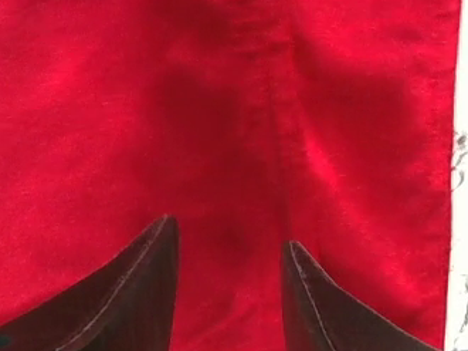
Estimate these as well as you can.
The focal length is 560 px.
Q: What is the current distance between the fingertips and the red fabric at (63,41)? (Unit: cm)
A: roughly 7.1 cm
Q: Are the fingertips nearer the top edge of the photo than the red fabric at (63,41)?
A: no
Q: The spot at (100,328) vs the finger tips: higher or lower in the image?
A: lower
